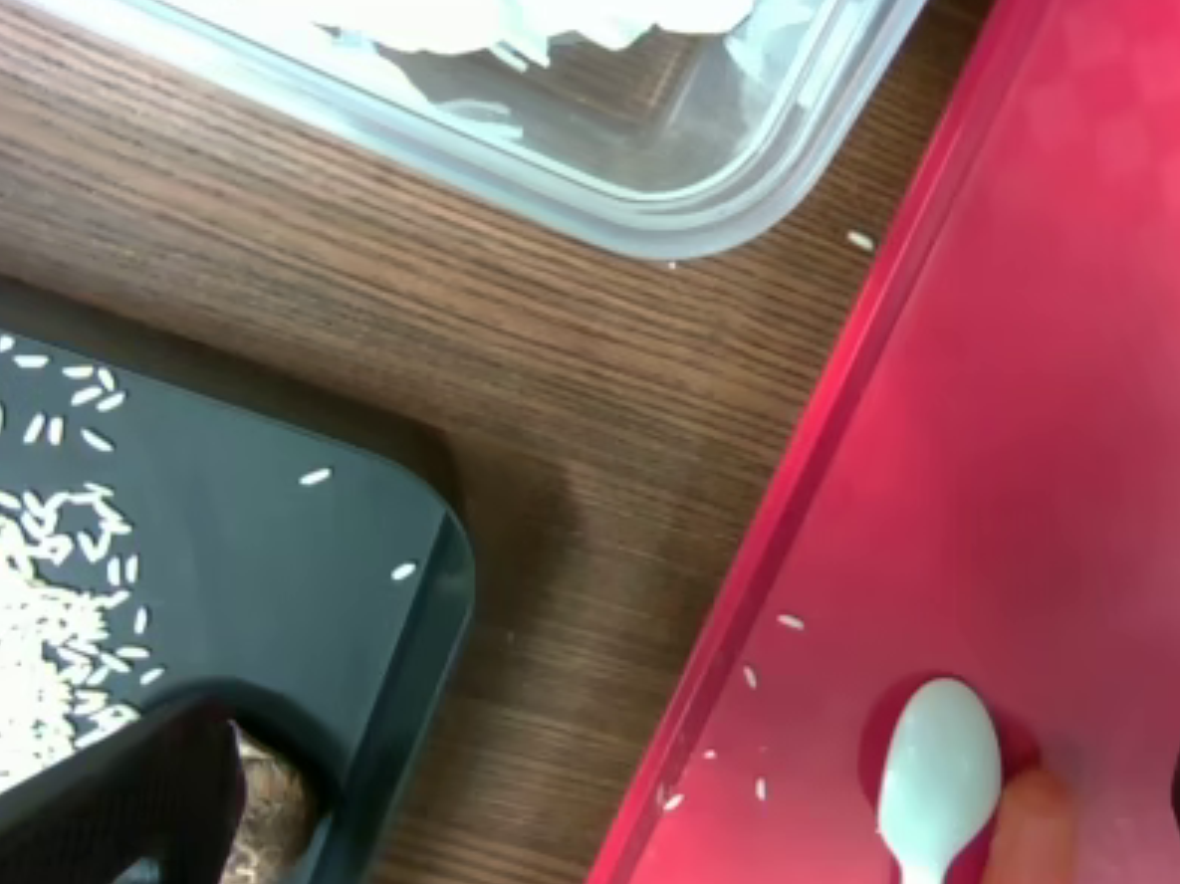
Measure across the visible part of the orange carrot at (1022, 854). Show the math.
Actual size ≈ 2.2 cm
Edge pixels: (991, 850), (1074, 861)
Size in pixels = √((1074 - 991)² + (861 - 850)²) = 84 px
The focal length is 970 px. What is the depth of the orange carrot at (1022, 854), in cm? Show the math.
Depth = focal length × actual size / size in pixels = 970 × 2.2 / 84 = 25.4 cm
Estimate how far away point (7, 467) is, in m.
0.199
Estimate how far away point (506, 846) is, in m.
0.247
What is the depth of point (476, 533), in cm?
22.1
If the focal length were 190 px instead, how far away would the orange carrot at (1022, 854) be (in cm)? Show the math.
Depth = focal length × actual size / size in pixels = 190 × 2.2 / 84 = 5.0 cm
